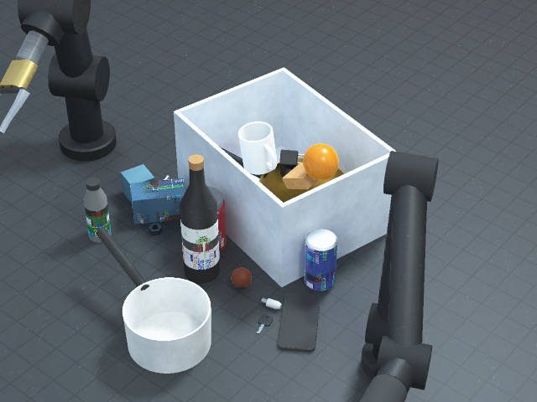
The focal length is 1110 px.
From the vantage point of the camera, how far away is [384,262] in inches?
78.94

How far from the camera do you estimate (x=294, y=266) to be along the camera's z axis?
7.543ft

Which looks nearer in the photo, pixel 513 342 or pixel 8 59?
pixel 513 342

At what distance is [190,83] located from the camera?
2896 mm

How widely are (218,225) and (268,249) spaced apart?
124mm

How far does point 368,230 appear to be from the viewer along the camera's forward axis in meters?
2.39

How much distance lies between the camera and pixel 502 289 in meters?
2.31

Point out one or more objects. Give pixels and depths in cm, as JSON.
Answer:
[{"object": "phone", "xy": [299, 322], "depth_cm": 222.2}, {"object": "can", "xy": [320, 260], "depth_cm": 224.0}]

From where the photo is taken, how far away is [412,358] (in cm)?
183.0

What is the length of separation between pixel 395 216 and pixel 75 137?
101.2cm

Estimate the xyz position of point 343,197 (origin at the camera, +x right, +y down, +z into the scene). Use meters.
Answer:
(0.154, -0.008, 2.273)

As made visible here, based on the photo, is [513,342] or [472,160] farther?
[472,160]

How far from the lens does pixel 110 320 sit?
223.9cm

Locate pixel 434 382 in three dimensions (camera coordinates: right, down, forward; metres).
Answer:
(0.317, 0.347, 2.113)

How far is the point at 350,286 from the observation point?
231.5 cm

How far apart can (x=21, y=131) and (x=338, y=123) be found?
82.0 cm

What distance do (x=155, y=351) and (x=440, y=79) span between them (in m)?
1.22

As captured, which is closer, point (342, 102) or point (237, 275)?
point (237, 275)
